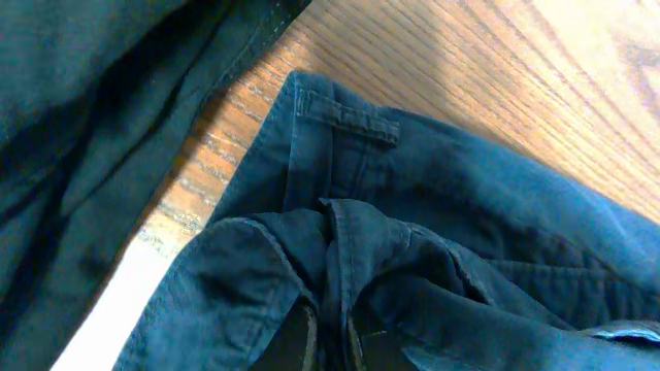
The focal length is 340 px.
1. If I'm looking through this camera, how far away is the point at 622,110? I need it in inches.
around 8.1 in
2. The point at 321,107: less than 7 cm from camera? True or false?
false
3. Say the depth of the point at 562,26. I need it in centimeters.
around 19.8 cm
